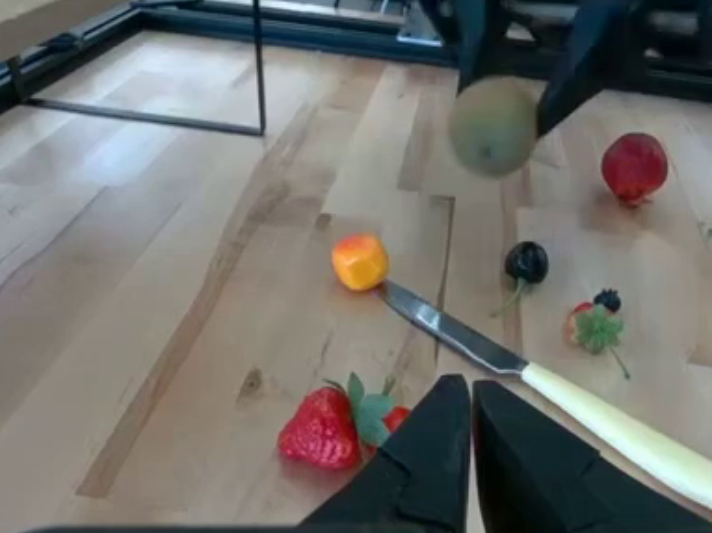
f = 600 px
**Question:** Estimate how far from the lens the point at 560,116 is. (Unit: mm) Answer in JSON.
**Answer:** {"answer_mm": 328}

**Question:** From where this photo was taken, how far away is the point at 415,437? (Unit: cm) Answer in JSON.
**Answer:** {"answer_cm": 7.8}

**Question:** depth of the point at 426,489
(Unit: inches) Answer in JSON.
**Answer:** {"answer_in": 2.5}

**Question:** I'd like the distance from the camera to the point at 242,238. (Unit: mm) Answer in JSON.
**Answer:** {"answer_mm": 377}

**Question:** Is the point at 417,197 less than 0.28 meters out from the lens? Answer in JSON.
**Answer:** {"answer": false}

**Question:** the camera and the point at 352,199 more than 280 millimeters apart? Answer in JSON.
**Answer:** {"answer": true}

